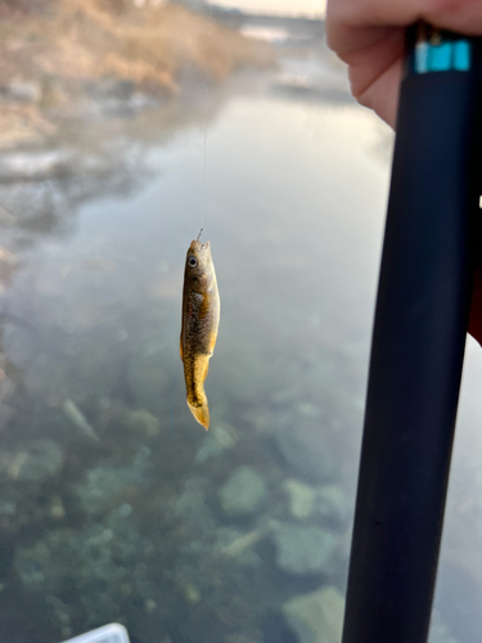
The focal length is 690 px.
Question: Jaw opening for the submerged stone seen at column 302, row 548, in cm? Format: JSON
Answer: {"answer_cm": 10.0}

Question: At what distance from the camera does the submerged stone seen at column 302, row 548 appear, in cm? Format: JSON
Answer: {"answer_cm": 110.7}

